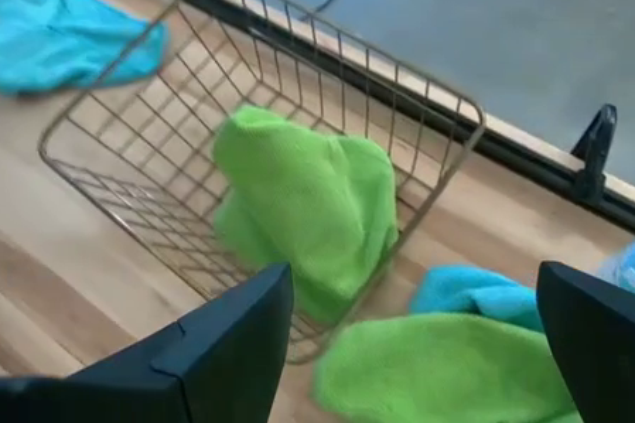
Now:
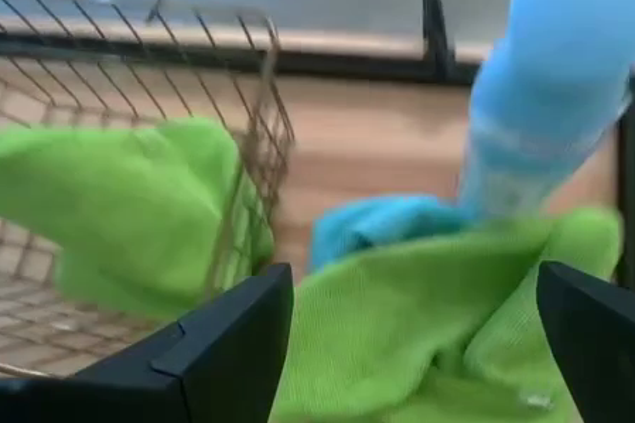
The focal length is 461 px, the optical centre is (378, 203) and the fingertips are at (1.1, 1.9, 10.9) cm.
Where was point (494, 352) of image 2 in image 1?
out of view
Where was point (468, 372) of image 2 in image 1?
out of view
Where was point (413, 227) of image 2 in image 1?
[520, 314]
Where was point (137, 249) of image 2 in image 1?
[297, 232]
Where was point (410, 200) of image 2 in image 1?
[522, 290]
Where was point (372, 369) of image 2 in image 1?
[442, 411]
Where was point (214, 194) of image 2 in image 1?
[364, 211]
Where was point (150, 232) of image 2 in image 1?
[311, 223]
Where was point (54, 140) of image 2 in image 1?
[285, 130]
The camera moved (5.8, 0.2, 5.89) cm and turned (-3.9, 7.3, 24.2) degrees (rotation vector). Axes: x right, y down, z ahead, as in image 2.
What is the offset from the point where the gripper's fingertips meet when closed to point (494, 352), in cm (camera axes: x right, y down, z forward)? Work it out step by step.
In image 1: out of view, so can't triangulate
Depth by eye ≈ 25.9 cm
Right of the camera ≈ 6.6 cm
Down from the camera ≈ 8.5 cm
Offset = (right, down, depth) - fingertips = (6.6, 8.5, 25.9) - (1.1, 1.9, 10.9) = (5.5, 6.6, 15.0) cm
Between the fingers? no
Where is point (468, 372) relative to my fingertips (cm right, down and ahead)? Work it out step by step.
In image 1: out of view, so can't triangulate
Depth by eye ≈ 26.8 cm
Right of the camera = (x - centre x) * depth / focal length = (468 - 378) * 26.8 / 461 = 5.2 cm
Down from the camera = (y - centre y) * depth / focal length = (372 - 203) * 26.8 / 461 = 9.8 cm
Offset = (right, down, depth) - fingertips = (5.2, 9.8, 26.8) - (1.1, 1.9, 10.9) = (4.1, 7.9, 15.9) cm
Between the fingers? no
